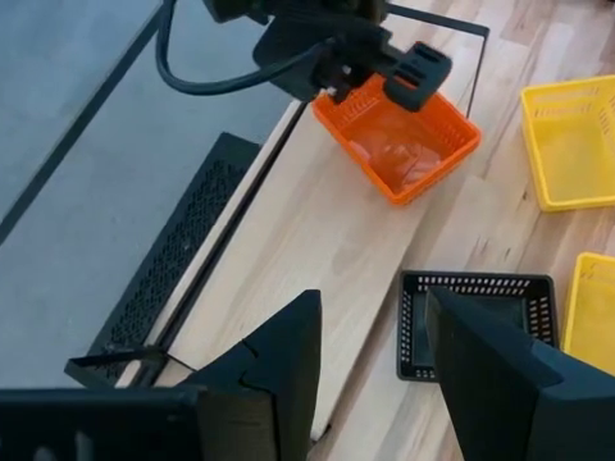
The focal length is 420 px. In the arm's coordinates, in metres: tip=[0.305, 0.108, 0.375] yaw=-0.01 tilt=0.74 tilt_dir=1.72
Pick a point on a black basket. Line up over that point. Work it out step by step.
Black basket: pixel (516, 295)
Going straight down, the gripper lands at: (395, 376)
Error right in the image ≈ 0.140 m
Error up in the image ≈ 0.083 m
Image right, in the arm's axes = (cos(yaw), sin(yaw)) = (cos(-0.01), sin(-0.01)) = (1.000, -0.010)
Image up, in the arm's axes = (-sin(yaw), cos(yaw)) = (0.010, 1.000)
Move = error right * image right + error up * image up = 0.140 * (1.000, -0.010) + 0.083 * (0.010, 1.000) = (0.141, 0.082) m
New position = tip + move = (0.305, 0.108) + (0.141, 0.082) = (0.446, 0.190) m
Length of the move = sqrt(0.141^2 + 0.082^2) = 0.163 m
Lined up already (within 0.02 m)? 0.163 >= 0.02, so no
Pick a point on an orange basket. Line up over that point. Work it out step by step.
Orange basket: pixel (409, 146)
Going straight down, the gripper lands at: (395, 376)
Error right in the image ≈ 0.033 m
Error up in the image ≈ 0.265 m
Image right, in the arm's axes = (cos(yaw), sin(yaw)) = (cos(-0.01), sin(-0.01)) = (1.000, -0.010)
Image up, in the arm's axes = (-sin(yaw), cos(yaw)) = (0.010, 1.000)
Move = error right * image right + error up * image up = 0.033 * (1.000, -0.010) + 0.265 * (0.010, 1.000) = (0.036, 0.265) m
New position = tip + move = (0.305, 0.108) + (0.036, 0.265) = (0.341, 0.373) m
Length of the move = sqrt(0.036^2 + 0.265^2) = 0.267 m
Lined up already (within 0.02 m)? 0.267 >= 0.02, so no
